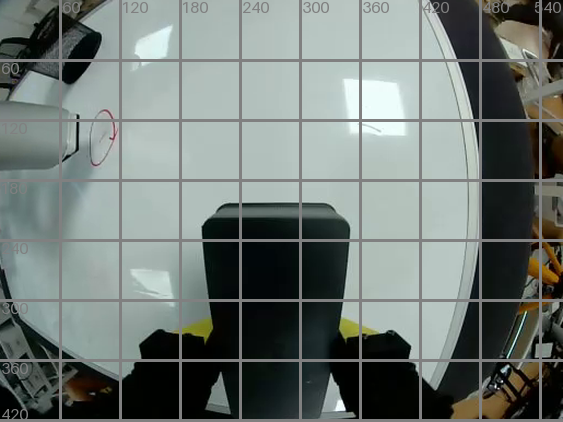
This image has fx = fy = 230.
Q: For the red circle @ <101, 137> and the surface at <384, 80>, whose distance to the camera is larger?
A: the red circle @ <101, 137>
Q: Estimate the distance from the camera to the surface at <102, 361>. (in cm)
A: 20.1 cm
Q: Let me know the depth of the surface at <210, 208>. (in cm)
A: 16.8 cm
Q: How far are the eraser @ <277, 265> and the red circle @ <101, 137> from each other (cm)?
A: 22.6 cm
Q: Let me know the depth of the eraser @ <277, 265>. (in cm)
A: 7.5 cm
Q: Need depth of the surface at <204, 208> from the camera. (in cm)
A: 16.8 cm
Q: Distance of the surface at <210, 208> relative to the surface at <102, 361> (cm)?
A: 29.8 cm
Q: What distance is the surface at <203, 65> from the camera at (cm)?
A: 15.9 cm
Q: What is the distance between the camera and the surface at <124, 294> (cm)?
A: 18.3 cm
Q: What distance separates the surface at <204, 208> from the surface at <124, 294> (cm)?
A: 13.4 cm
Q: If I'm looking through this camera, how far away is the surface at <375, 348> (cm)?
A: 6.9 cm
